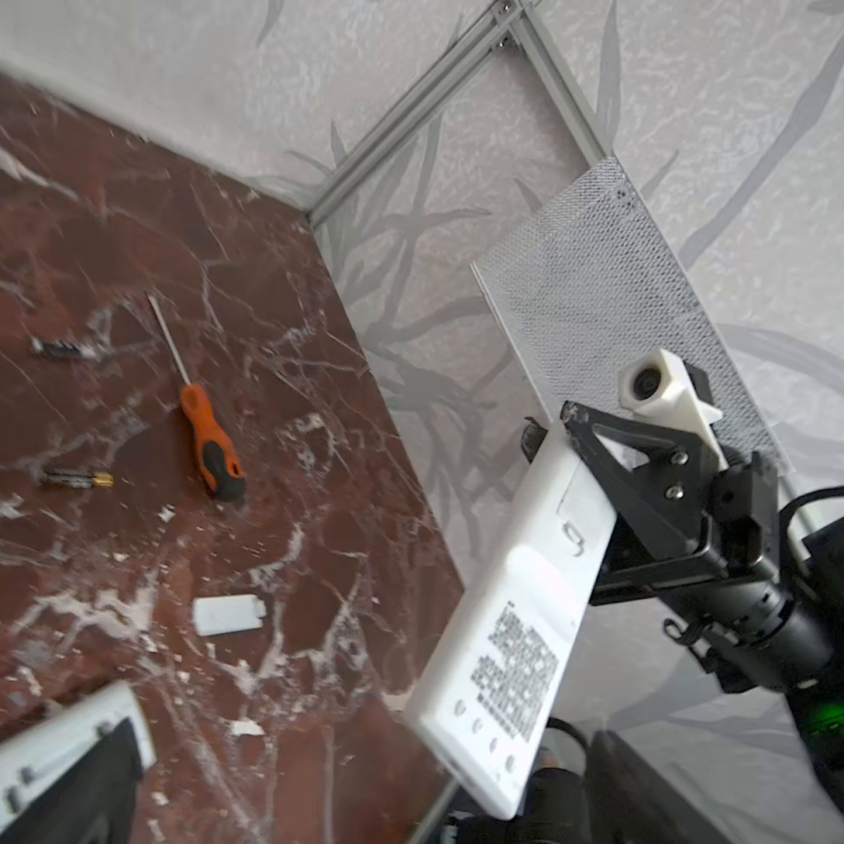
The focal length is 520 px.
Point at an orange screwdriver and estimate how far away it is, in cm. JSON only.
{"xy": [218, 466], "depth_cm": 42.5}
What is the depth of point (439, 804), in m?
0.491
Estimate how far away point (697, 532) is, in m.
0.237
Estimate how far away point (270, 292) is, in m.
0.635
